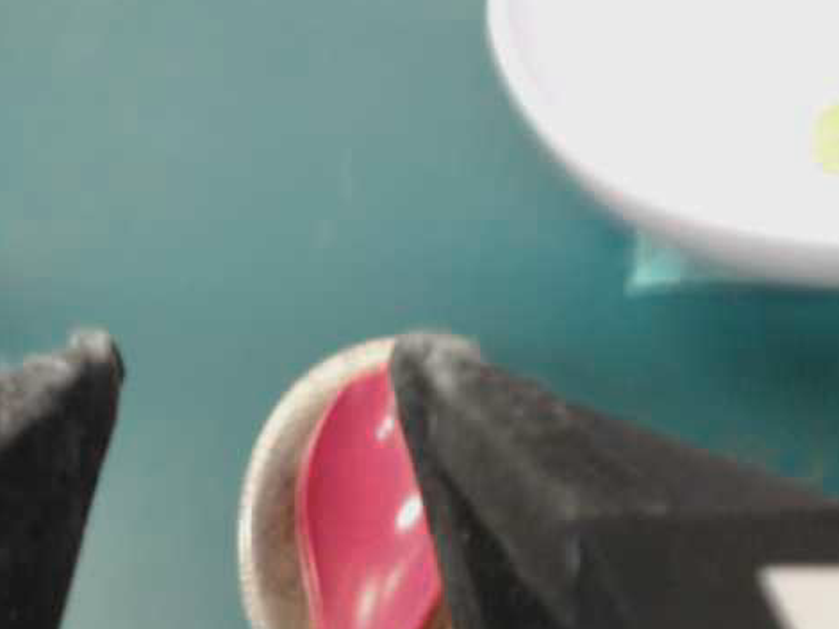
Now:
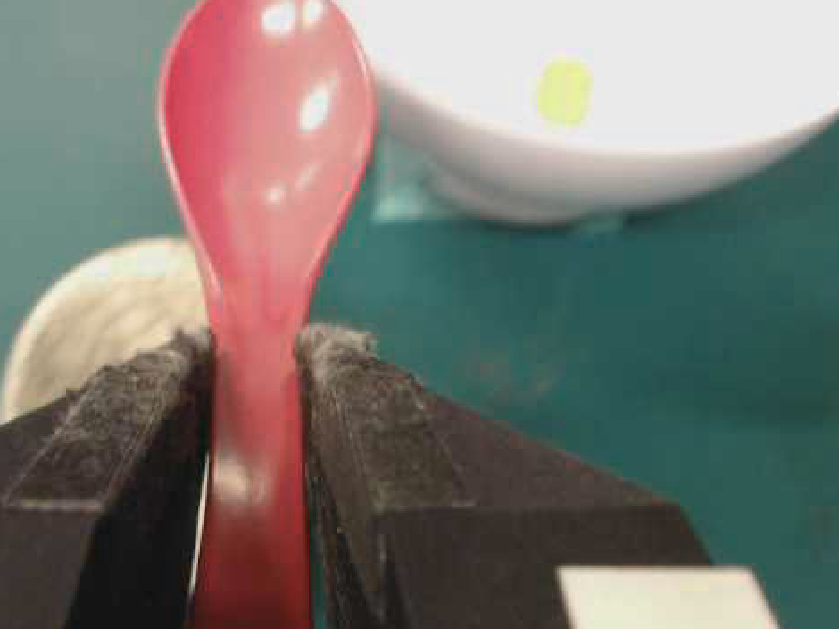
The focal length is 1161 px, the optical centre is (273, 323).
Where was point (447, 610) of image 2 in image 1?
on the gripper
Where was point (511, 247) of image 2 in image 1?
[788, 313]
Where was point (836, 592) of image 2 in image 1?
out of view
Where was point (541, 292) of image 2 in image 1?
[822, 364]
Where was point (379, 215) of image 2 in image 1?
[634, 284]
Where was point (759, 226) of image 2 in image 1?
out of view
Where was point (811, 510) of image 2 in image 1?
out of view
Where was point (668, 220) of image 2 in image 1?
out of view
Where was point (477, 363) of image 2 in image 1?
[742, 448]
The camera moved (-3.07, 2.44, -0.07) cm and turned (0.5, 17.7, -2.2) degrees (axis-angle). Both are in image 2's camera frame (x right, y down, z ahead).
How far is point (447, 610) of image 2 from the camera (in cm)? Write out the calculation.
In image 1: it moves with the camera, so can't triangulate
Depth by eye: about 7.7 cm
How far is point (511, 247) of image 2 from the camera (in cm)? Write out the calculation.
In image 1: (788, 313)
Lens distortion: small
Without the rotation = (788, 313) rotated by (-0.5, -17.7, 2.2) degrees = (399, 335)
Parallax in x = 399 - 511 = -112 px
Pixels from centre = 399 - 273 = 126 px
Depth = (focal length * move right - pixels from centre * move ahead) / parallax = (1161 * (-3.07) - 126 * (-0.07)) / (-112) = (-3564.27 - (-8.82)) / (-112) = -3555.45 / (-112) = 31.7 cm
